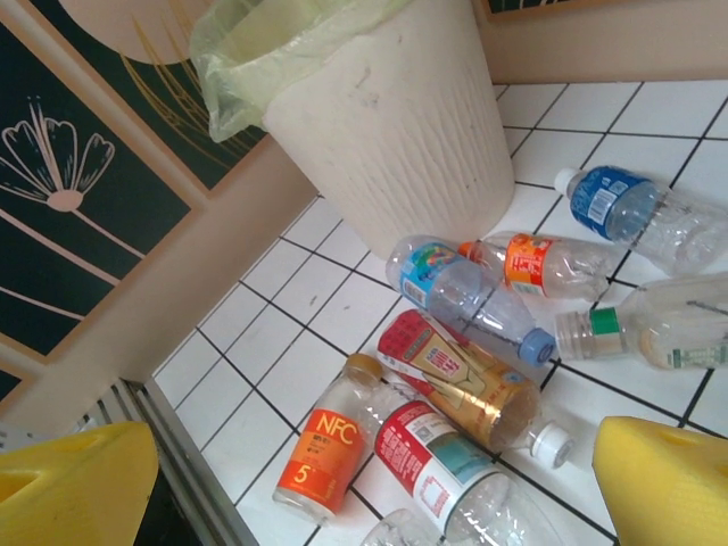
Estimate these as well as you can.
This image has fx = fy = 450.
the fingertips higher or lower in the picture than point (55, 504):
Higher.
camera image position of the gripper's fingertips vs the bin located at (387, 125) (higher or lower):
Lower.
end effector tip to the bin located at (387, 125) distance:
0.342 m.
